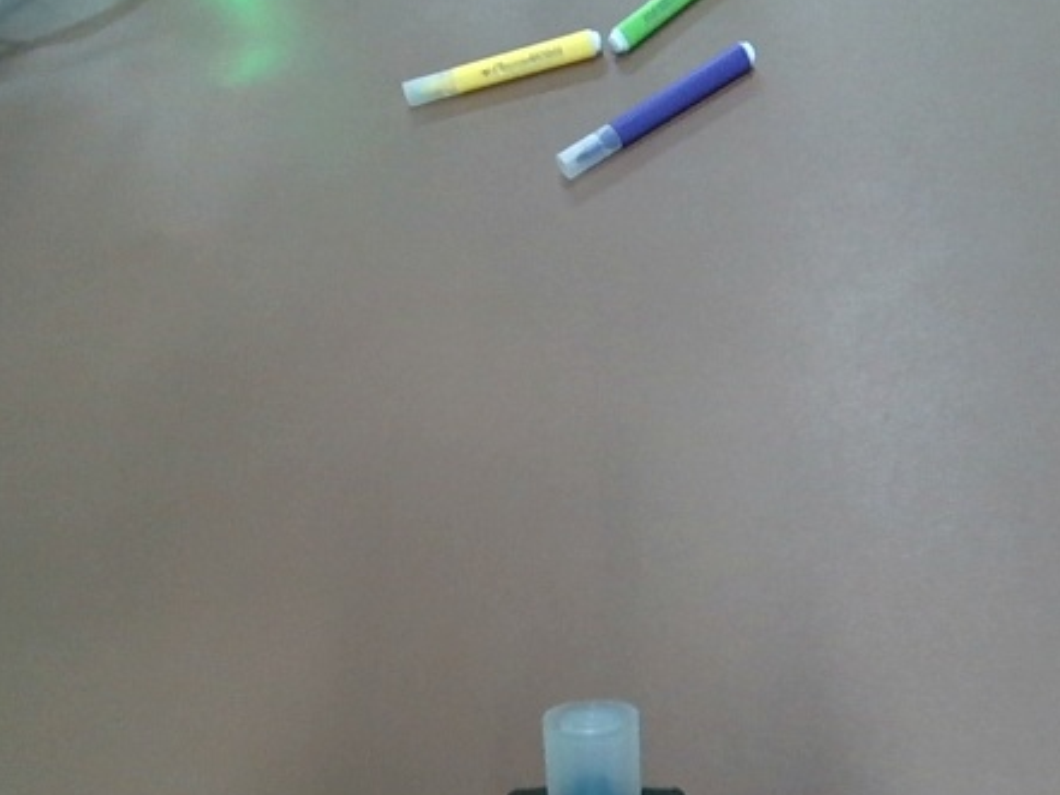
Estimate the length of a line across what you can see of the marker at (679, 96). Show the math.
Real size ≈ 13.3 cm
Edge pixels: (560, 169), (753, 52)
Size in pixels = √((753 - 560)² + (169 - 52)²) = 226 px
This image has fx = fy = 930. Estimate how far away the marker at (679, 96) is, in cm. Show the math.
Distance from the camera = focal length · real size / size in pixels = 930 · 13.3 / 226 = 54.7 cm
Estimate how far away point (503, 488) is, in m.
0.41
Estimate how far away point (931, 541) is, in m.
0.35
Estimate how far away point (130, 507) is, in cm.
46.4
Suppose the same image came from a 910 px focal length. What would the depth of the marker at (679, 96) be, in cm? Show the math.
Distance from the camera = focal length · real size / size in pixels = 910 · 13.3 / 226 = 53.6 cm
